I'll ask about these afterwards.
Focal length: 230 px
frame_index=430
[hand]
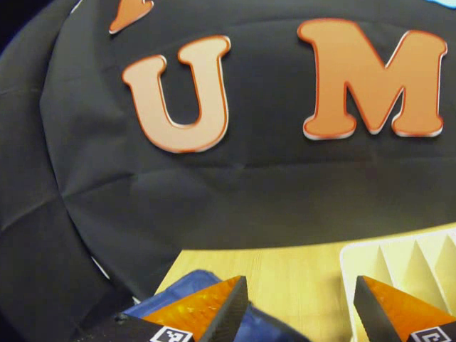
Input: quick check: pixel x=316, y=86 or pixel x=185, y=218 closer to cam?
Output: pixel x=316, y=86
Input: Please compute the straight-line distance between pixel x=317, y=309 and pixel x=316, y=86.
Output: 59.3 centimeters
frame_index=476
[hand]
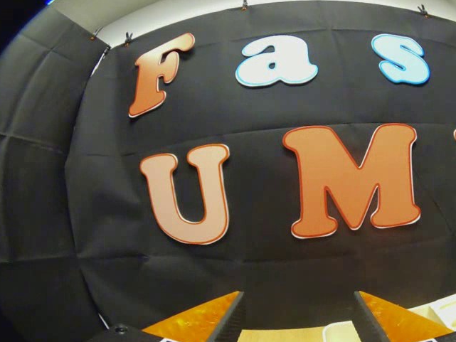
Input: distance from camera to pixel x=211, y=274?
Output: 66.1 centimeters
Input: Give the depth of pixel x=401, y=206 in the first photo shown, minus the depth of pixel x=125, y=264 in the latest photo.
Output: -16.5 centimeters
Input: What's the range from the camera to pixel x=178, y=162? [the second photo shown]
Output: 67.8 centimeters
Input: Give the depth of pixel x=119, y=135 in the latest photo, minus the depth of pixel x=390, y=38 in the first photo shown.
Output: 43.4 centimeters
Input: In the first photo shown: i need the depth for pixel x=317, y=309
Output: 41.8 centimeters
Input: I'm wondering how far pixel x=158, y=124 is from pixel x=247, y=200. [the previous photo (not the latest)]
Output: 34.4 centimeters
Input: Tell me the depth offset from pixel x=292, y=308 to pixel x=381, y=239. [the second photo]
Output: -8.3 centimeters
